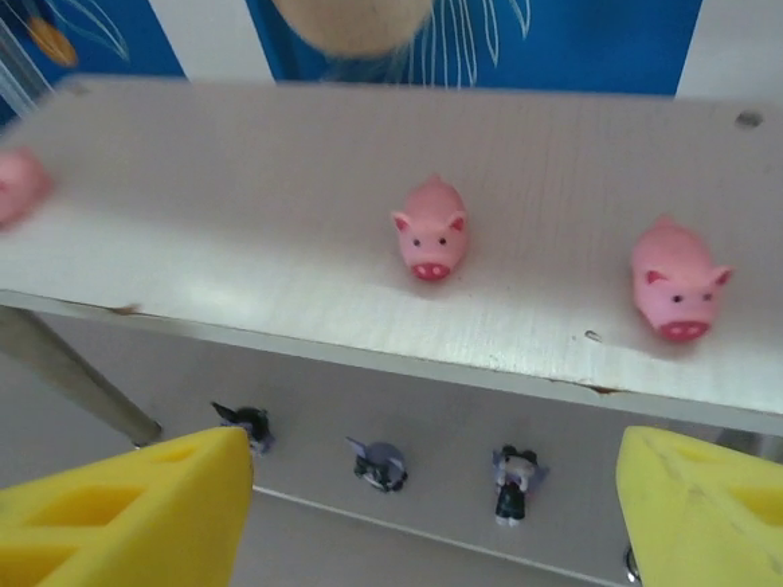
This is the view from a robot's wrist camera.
Question: Which of the two, the dark figurine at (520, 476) or the top board at (219, 211), is farther from the gripper's fingertips right now?
Answer: the dark figurine

Question: Answer with one object name: which is closer to the gripper's fingertips, the pink pig toy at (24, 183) or the small pink plastic pig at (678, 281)?
Answer: the small pink plastic pig

